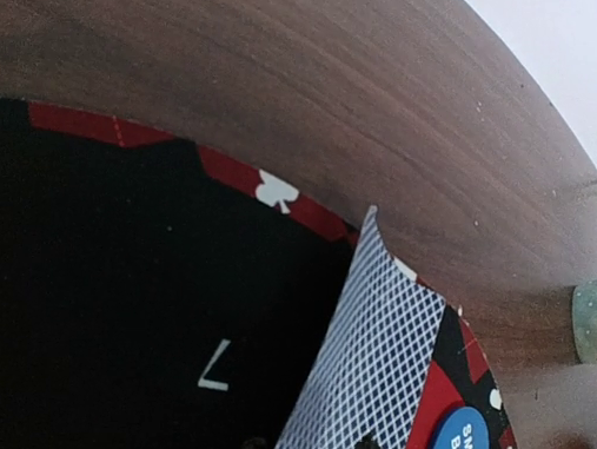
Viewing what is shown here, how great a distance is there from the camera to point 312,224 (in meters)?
0.124

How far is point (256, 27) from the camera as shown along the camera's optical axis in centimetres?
13.6

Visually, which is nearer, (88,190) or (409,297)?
(88,190)

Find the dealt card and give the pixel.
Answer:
(359,374)

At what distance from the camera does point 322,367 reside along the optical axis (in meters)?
0.110

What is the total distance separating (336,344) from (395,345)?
0.026 m

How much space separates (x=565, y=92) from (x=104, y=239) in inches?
20.44

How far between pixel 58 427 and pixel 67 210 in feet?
0.160

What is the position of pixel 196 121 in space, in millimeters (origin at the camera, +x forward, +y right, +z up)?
(111, -30, 30)

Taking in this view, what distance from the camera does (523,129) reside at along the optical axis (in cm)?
29.7

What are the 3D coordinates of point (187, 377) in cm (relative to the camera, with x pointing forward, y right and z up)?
(8.8, -2.7, -3.6)

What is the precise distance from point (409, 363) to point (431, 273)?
0.146ft

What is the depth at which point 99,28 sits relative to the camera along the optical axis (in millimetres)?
99

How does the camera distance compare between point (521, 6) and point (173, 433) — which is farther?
point (521, 6)

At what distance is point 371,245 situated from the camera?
0.133 m

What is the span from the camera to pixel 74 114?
8.7cm

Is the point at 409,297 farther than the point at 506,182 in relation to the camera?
No

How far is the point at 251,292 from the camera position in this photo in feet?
0.344
